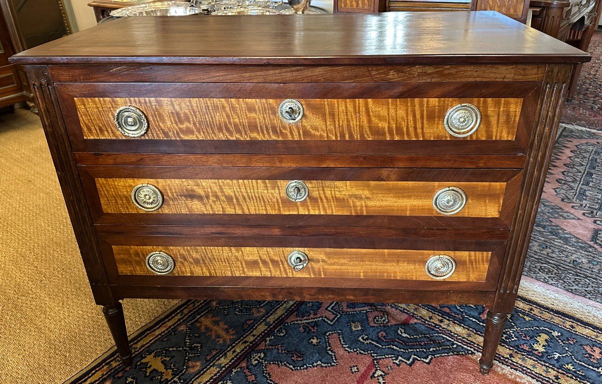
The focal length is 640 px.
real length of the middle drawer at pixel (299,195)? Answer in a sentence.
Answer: I'd put the middle drawer at pixel (299,195) at 97 centimetres.
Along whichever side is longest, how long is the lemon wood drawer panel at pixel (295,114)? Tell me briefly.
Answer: Probably 98 centimetres.
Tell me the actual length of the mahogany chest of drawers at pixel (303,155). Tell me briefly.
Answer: Around 110 centimetres long.
